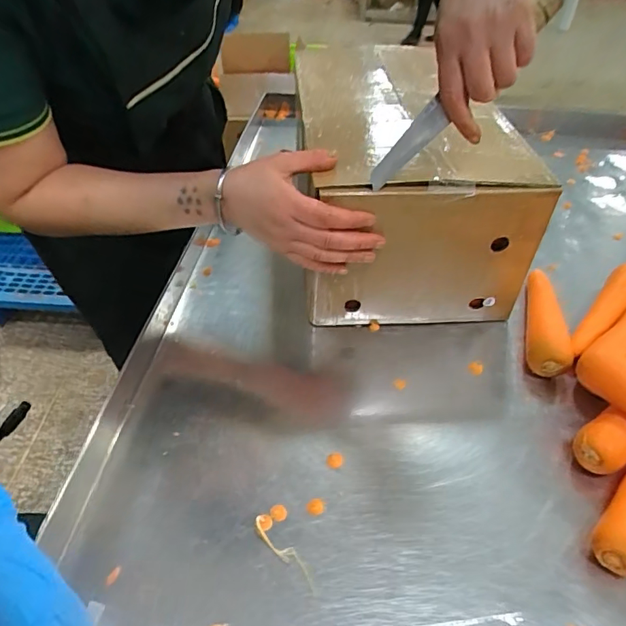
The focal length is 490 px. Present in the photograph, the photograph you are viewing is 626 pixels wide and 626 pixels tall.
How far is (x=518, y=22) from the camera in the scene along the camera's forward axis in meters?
0.374

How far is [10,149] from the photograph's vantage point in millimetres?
453

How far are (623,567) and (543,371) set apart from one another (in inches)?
7.60

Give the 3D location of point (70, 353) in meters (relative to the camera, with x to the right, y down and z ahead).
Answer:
(-0.840, 0.140, 1.710)

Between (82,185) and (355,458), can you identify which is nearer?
(355,458)

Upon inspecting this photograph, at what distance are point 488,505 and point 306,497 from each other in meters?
0.151

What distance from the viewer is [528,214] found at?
1.528 ft

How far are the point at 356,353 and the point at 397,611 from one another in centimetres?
26.6

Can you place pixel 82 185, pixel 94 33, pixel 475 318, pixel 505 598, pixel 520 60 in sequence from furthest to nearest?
pixel 475 318, pixel 82 185, pixel 94 33, pixel 520 60, pixel 505 598

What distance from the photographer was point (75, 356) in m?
1.695

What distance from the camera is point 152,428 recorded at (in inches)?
18.09

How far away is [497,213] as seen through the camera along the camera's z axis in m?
0.463

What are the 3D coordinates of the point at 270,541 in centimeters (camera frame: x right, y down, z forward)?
(-3.3, 17.7, 38.3)

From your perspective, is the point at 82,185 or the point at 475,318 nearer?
the point at 82,185

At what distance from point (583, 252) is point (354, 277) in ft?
1.252

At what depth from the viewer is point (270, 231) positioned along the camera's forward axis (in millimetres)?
476

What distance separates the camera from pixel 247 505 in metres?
0.403

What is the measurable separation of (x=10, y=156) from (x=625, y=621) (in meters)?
0.633

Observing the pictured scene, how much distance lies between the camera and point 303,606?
0.353m

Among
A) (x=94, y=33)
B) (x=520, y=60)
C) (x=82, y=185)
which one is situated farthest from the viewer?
(x=82, y=185)

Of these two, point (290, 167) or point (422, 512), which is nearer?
point (422, 512)

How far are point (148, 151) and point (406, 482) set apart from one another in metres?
0.456

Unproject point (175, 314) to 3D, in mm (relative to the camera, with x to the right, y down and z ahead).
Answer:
(-160, 2, 572)
